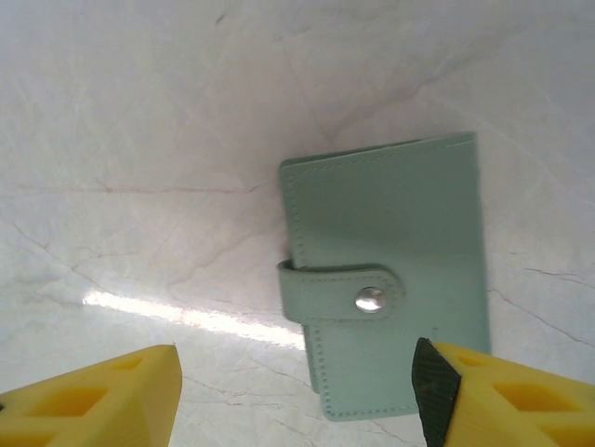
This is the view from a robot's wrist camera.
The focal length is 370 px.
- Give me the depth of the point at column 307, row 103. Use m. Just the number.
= 0.143
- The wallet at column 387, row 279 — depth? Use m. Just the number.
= 0.137
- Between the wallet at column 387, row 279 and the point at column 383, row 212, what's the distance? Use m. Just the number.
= 0.025
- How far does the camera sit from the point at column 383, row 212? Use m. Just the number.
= 0.133
